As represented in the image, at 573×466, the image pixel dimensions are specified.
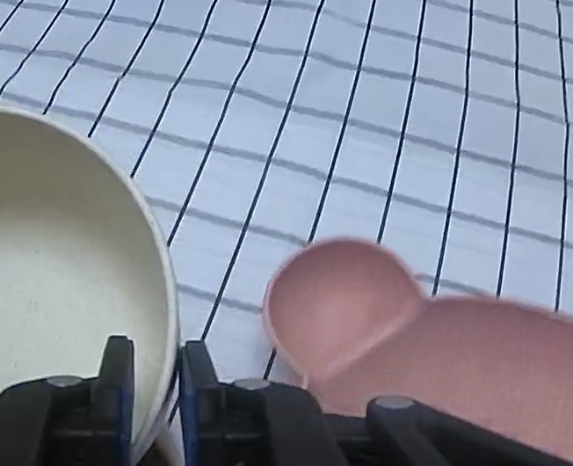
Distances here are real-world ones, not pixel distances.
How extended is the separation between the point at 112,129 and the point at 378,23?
0.682 feet

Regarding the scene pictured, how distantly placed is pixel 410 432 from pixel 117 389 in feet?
0.157

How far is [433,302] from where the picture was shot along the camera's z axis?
29.6 centimetres

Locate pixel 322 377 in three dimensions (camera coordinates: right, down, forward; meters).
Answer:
(0.017, 0.064, 0.286)

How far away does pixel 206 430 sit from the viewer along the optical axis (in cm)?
9.7

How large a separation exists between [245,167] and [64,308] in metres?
0.231

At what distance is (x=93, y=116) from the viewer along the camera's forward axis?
0.404 metres

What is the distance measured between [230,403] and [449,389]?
0.733 ft

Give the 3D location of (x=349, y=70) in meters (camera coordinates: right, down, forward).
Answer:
(0.045, -0.109, 0.435)

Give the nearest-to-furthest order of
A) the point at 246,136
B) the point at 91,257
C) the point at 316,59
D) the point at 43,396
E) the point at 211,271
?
the point at 43,396, the point at 91,257, the point at 211,271, the point at 246,136, the point at 316,59

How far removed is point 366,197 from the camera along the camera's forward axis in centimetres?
38.8

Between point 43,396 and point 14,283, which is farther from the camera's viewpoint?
point 14,283

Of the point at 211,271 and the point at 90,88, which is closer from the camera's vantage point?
the point at 211,271

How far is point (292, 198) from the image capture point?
1.261 ft

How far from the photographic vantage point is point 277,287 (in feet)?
0.970

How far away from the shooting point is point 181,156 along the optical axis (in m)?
0.394

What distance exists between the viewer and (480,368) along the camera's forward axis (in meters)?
0.303

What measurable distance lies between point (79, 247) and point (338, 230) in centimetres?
22.1

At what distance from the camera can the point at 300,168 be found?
39.5 centimetres

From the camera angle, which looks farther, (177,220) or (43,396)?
(177,220)

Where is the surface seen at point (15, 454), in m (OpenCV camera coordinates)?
(-0.032, 0.027, 0.071)

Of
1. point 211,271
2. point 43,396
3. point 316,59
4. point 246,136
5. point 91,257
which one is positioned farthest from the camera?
point 316,59

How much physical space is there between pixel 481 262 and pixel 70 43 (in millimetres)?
315
